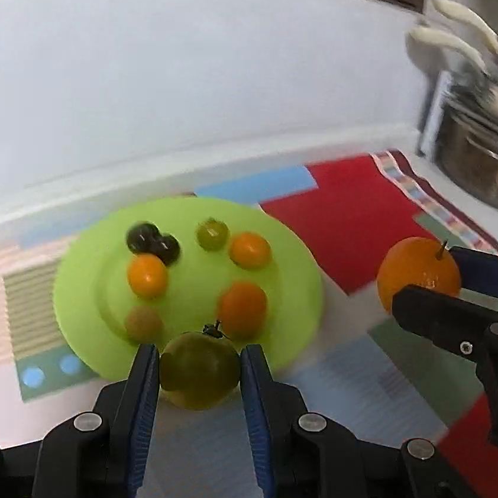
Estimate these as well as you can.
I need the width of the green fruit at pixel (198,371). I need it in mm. 27 mm
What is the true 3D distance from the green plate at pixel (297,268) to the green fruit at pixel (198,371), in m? 0.213 m
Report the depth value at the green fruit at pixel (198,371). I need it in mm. 109 mm
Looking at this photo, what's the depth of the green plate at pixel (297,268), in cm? 30.3 cm
